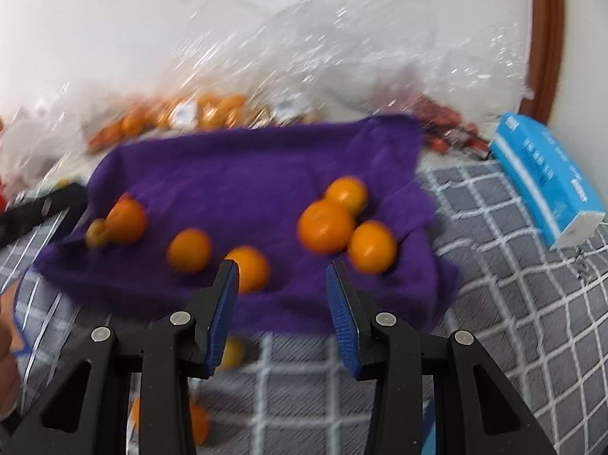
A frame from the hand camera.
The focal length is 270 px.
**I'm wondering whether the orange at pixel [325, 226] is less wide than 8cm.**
yep

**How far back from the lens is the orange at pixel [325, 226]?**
~18cm

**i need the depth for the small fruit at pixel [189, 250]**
~19cm

